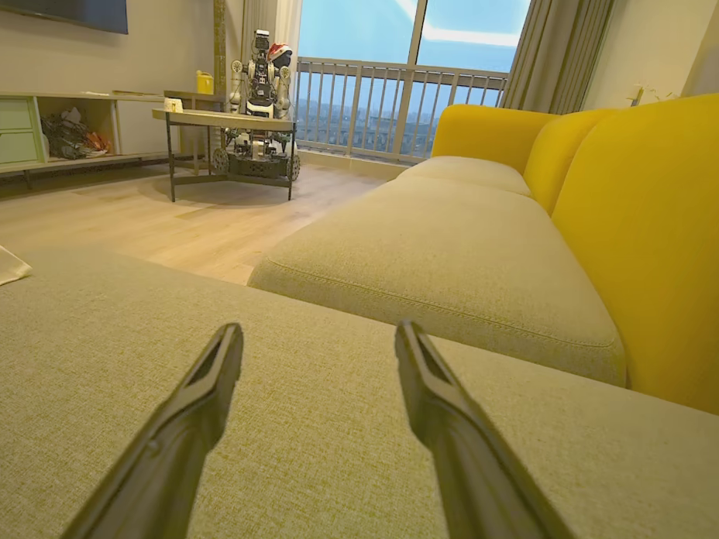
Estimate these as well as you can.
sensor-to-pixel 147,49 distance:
2.74 meters.
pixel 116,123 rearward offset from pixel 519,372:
1.89 meters.
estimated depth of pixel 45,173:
2.21 meters.
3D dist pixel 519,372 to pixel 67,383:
0.35 meters.
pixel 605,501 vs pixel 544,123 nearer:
Pixel 605,501.
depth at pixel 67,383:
0.22 meters.
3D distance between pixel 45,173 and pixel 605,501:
3.00 meters.
